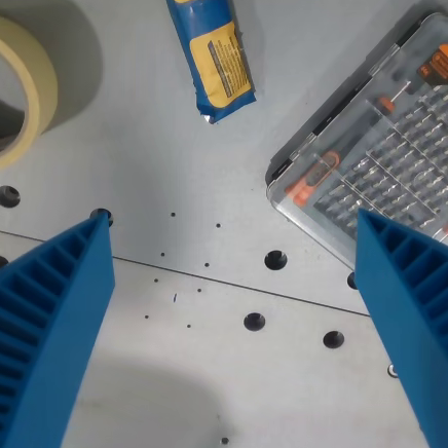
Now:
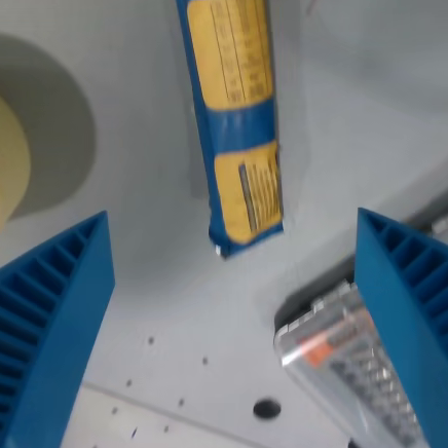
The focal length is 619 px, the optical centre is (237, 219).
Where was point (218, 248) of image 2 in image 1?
[207, 117]
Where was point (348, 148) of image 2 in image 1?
[293, 23]
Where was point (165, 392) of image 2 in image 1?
[193, 257]
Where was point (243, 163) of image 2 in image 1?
[210, 41]
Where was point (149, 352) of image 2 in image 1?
[173, 225]
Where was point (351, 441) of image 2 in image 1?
[350, 275]
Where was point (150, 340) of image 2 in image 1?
[172, 214]
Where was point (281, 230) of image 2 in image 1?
[254, 101]
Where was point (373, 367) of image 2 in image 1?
[348, 200]
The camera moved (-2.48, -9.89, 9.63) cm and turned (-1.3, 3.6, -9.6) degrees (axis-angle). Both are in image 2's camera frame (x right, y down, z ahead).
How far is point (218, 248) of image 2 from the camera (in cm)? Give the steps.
Same point in image 1: (207, 117)
Lens distortion: small
Corrected for the turn = (207, 117) rotated by (1.3, -3.6, 9.6) degrees = (187, 95)
Disparity in y = 95 − 248 = -153 px
Pixels from centre = 95 − 219 = -124 px
Depth = (focal length × move down − pixels from centre × move ahead) / disparity = (619 × (-9.89) − (-124) × 9.63) / (-153) = (-6121.91 − (-1194.12)) / (-153) = -4927.79 / (-153) = 32.2 cm
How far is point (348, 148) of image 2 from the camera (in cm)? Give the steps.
Same point in image 1: (293, 23)
Lens distortion: small
Corrected for the turn = (293, 23) rotated by (1.3, -3.6, 9.6) degrees = (287, 17)
Disparity in y = 17 − 148 = -131 px
Pixels from centre = 17 − 219 = -202 px
Depth = (focal length × move down − pixels from centre × move ahead) / disparity = (619 × (-9.89) − (-202) × 9.63) / (-131) = (-6121.91 − (-1945.26)) / (-131) = -4176.65 / (-131) = 31.9 cm
